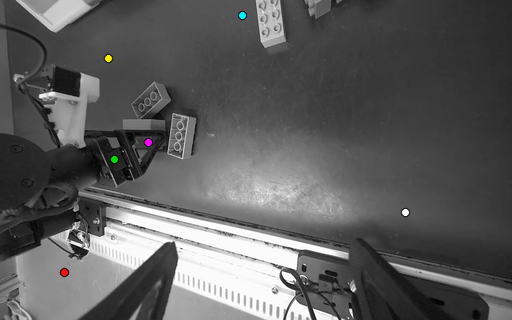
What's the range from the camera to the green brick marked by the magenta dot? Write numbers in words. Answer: Three hundred four millimetres.
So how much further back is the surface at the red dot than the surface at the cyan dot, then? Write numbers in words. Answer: Two hundred ten millimetres.
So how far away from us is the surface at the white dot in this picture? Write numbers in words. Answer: Two hundred nineteen millimetres.
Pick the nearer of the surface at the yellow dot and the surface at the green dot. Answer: The surface at the green dot.
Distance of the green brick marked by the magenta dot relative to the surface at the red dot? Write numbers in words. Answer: Four hundred thirty-five millimetres.
